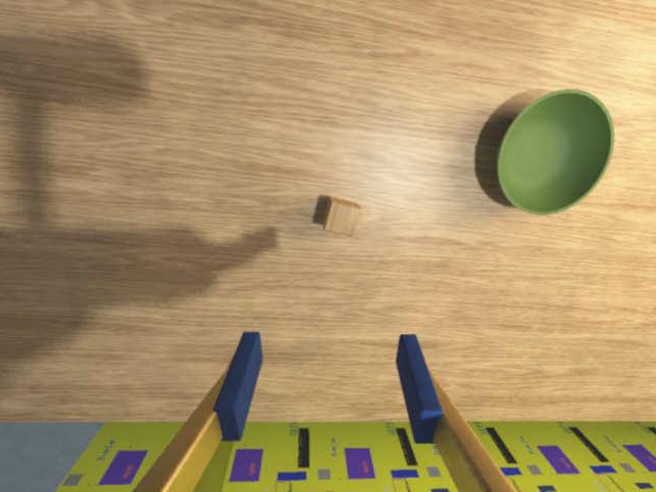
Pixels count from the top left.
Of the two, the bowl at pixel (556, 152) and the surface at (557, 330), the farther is the surface at (557, 330).
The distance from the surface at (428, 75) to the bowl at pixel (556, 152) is 6 in.
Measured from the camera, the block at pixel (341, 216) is 11 in away.
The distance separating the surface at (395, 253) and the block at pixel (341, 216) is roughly 3 in.
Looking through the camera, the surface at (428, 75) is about 10 in away.
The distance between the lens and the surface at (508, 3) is 10 in.
